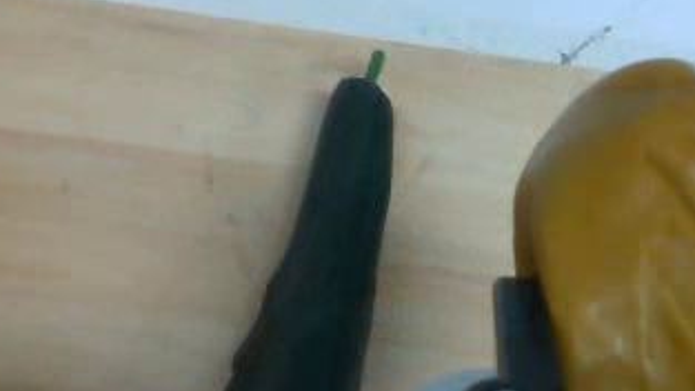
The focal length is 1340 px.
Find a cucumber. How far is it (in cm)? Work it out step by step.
Pixel: (307, 307)
Endpoints: (269, 279), (372, 314)
Apparent span = √((372 − 269)² + (314 − 279)²) = 109 px
True span ≈ 2.8 cm
Distance = focal length × true span ÷ apparent span = 1340 × 2.8 ÷ 109 = 34.4 cm
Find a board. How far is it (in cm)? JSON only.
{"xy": [41, 238], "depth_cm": 37.5}
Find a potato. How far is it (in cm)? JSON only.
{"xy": [685, 285], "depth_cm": 17.6}
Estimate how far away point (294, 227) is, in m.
0.36
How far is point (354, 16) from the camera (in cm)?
42.6
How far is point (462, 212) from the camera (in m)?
0.39
